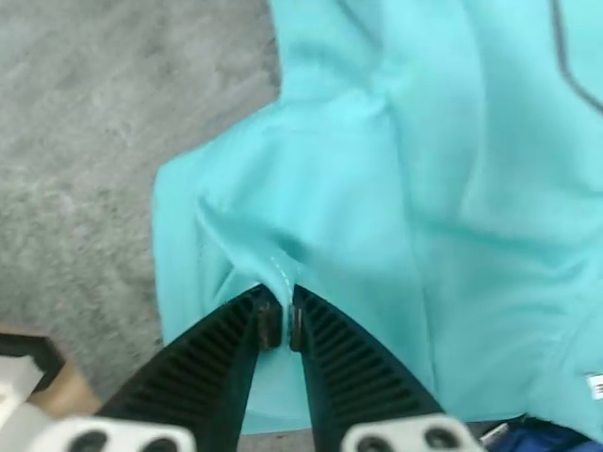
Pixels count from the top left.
<question>The spot at (x=387, y=118) — depth in cm? Roughly is fine. Don't use digits.</question>
<answer>thirteen centimetres</answer>
<question>The spot at (x=427, y=20) — depth in cm? Roughly is fine. Don't use digits.</question>
<answer>twelve centimetres</answer>
<question>The spot at (x=227, y=305) — depth in cm? Roughly is fine. Don't use digits.</question>
<answer>eleven centimetres</answer>
<question>The spot at (x=508, y=275) — depth in cm? Roughly is fine. Don't use digits.</question>
<answer>fifteen centimetres</answer>
<question>The spot at (x=71, y=307) — depth in cm? Roughly is fine. Don't use digits.</question>
<answer>fifteen centimetres</answer>
<question>The spot at (x=434, y=312) — depth in cm? Roughly is fine. Don't use digits.</question>
<answer>fifteen centimetres</answer>
<question>Length of the straight line joining the spot at (x=508, y=275) and the spot at (x=427, y=20) in cm? Roughly is fine. Don't use digits.</question>
<answer>nine centimetres</answer>
<question>How far from the camera would you say the spot at (x=357, y=207) is in cm? Roughly is fine. Don't use digits.</question>
<answer>fourteen centimetres</answer>
